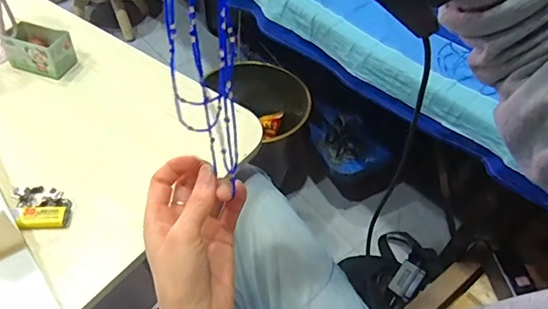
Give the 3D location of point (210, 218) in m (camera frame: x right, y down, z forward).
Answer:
(-0.050, 0.051, 0.360)

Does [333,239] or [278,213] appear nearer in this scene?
[278,213]

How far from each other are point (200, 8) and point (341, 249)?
75.7 centimetres

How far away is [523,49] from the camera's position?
0.336 meters

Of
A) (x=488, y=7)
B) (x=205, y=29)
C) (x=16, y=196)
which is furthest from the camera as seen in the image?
(x=205, y=29)

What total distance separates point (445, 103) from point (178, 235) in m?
0.538

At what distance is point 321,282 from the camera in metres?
0.544

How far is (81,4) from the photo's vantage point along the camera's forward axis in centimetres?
145.4

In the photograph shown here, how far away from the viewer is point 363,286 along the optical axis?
3.224 feet

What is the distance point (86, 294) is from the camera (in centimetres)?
41.7

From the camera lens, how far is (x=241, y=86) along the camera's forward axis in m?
1.070

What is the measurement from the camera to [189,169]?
35.5 centimetres

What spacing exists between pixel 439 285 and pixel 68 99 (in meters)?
0.717

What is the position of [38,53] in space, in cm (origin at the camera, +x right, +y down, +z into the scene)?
(-30.4, -12.9, 59.6)

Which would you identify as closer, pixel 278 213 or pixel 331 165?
pixel 278 213

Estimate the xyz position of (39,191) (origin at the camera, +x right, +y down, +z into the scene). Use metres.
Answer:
(-0.253, 0.040, 0.490)

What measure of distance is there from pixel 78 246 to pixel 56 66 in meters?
0.273

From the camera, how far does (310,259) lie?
55.9 centimetres

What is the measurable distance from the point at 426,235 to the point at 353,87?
1.446ft

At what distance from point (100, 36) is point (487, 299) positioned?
804mm

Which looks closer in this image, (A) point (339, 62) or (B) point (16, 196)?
(B) point (16, 196)

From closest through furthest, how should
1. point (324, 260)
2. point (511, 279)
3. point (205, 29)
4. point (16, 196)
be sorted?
point (16, 196) → point (324, 260) → point (511, 279) → point (205, 29)

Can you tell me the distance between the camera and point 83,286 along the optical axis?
421 millimetres
